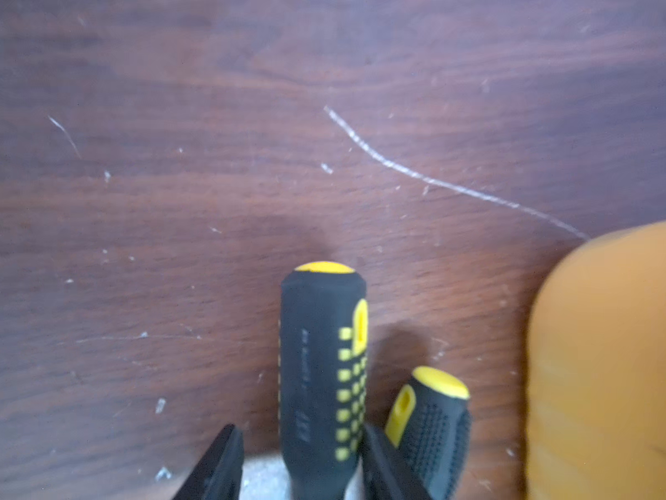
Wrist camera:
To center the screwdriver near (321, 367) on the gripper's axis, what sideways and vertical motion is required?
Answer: 6 mm to the right, 29 mm up.
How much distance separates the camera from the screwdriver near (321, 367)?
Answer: 79 mm.
